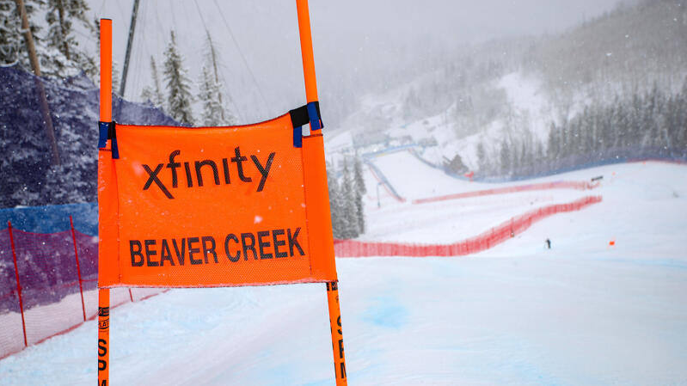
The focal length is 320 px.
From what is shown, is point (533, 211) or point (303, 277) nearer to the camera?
point (303, 277)

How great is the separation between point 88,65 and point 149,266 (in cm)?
2512

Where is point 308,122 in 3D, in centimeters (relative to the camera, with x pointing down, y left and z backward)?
(-50, 25, -224)

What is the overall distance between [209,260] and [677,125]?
3943 inches

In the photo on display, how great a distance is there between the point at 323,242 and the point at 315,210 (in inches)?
9.4

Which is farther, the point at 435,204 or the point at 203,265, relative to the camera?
the point at 435,204

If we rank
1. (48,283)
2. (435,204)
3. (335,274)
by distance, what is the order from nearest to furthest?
(335,274)
(48,283)
(435,204)

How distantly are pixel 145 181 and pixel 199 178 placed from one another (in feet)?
1.49

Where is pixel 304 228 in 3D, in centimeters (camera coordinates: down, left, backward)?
(26, 28, -233)

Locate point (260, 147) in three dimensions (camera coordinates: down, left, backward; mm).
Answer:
(-332, 606, -2319)

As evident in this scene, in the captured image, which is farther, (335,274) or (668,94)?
(668,94)

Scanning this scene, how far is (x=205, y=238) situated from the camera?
2375 mm

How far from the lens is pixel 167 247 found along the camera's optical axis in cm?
240

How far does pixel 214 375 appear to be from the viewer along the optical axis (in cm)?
452

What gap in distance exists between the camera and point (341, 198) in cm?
4644

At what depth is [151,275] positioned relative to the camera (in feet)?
7.96

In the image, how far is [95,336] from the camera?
721 cm

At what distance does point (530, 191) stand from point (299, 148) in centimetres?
6219

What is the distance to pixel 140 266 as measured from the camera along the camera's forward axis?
7.99 ft

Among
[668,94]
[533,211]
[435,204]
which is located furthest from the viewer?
[668,94]

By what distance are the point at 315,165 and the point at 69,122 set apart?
1371cm

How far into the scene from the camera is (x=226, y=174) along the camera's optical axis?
2.33m

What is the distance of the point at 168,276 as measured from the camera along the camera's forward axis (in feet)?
7.86
